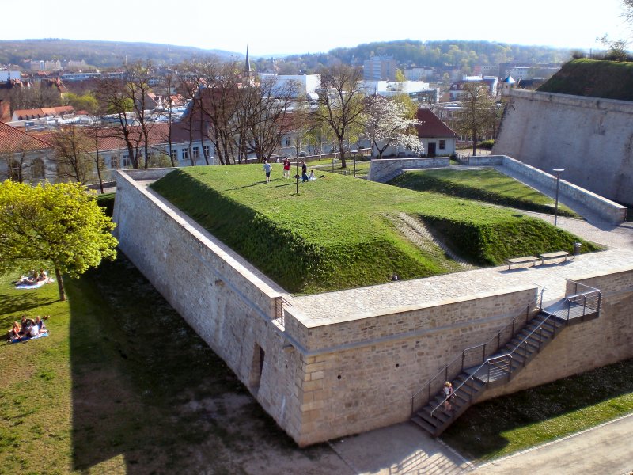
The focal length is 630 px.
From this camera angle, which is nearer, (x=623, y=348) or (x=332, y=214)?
(x=623, y=348)

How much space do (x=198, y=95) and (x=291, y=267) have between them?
24.2m

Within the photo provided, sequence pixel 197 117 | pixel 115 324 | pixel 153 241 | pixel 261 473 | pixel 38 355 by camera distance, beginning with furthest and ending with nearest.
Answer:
pixel 197 117 > pixel 153 241 > pixel 115 324 > pixel 38 355 > pixel 261 473

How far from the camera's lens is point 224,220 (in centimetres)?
2214

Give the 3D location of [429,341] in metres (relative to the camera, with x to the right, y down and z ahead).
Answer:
(2.50, 2.31, 14.08)

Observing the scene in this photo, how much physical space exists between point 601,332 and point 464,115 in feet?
116

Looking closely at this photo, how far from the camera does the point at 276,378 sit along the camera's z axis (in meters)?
14.2

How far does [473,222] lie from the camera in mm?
19672

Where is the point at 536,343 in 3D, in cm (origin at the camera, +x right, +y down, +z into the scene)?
(512, 248, 1478)

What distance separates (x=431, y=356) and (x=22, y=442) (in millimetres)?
8825

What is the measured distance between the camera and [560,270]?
17688 millimetres

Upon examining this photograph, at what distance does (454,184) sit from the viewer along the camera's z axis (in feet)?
91.4

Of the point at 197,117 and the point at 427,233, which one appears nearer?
the point at 427,233

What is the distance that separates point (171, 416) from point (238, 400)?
1641mm

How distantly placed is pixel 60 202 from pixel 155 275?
4916mm

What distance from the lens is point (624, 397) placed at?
50.1 ft

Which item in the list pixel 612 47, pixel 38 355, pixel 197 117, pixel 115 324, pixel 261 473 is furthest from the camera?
pixel 197 117

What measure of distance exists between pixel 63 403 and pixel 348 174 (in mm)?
24384

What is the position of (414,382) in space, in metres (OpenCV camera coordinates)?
(2.19, 3.25, 14.20)

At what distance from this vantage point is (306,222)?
63.7 ft

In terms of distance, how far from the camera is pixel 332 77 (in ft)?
140

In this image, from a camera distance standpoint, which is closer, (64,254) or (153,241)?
(64,254)

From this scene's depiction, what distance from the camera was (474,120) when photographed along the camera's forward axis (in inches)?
1826
